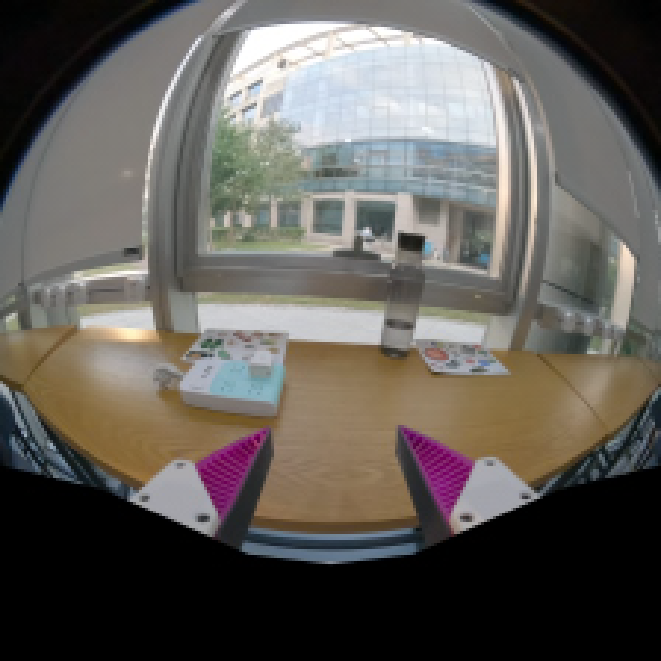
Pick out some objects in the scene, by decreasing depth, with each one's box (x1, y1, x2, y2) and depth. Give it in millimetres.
sticker sheet: [416, 339, 511, 375]; 526 mm
sticker sheet: [183, 328, 289, 363]; 523 mm
clear water bottle: [381, 233, 425, 357]; 464 mm
white plug adapter: [248, 351, 274, 378]; 373 mm
white blue power strip: [180, 360, 286, 416]; 347 mm

